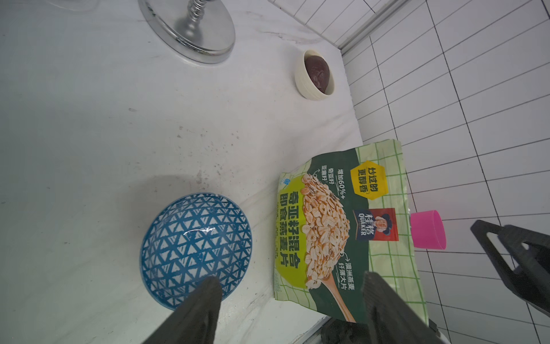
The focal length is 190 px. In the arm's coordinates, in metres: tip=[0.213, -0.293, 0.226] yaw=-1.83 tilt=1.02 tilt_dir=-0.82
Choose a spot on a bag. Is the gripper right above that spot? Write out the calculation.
Bag: pixel (342, 230)
Going straight down, the gripper lands at: (178, 260)
Offset right in the picture ≈ 0.163 m
Offset up in the picture ≈ 0.034 m
Picture right, in the arm's axes = (cos(yaw), sin(yaw)) = (cos(-1.83), sin(-1.83)) = (-0.256, -0.967)
Picture up, in the arm's axes = (-sin(yaw), cos(yaw)) = (0.967, -0.256)
Move = offset right * picture right + offset up * picture up = 0.163 * (-0.256, -0.967) + 0.034 * (0.967, -0.256) = (-0.009, -0.166) m
Goal = tip + move = (0.213, -0.293) + (-0.009, -0.166) = (0.204, -0.459) m
Distance to move = sqrt((-0.009)^2 + (-0.166)^2) = 0.166 m
Lined up (within 0.02 m)? 0.166 >= 0.02, so no
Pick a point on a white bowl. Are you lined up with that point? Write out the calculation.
White bowl: pixel (306, 87)
Going straight down, the gripper lands at: (178, 260)
Offset right in the picture ≈ 0.202 m
Offset up in the picture ≈ 0.332 m
Picture right, in the arm's axes = (cos(yaw), sin(yaw)) = (cos(-1.83), sin(-1.83)) = (-0.256, -0.967)
Picture up, in the arm's axes = (-sin(yaw), cos(yaw)) = (0.967, -0.256)
Move = offset right * picture right + offset up * picture up = 0.202 * (-0.256, -0.967) + 0.332 * (0.967, -0.256) = (0.269, -0.280) m
Goal = tip + move = (0.213, -0.293) + (0.269, -0.280) = (0.482, -0.573) m
Distance to move = sqrt(0.269^2 + (-0.280)^2) = 0.388 m
Lined up (within 0.02 m)? 0.388 >= 0.02, so no
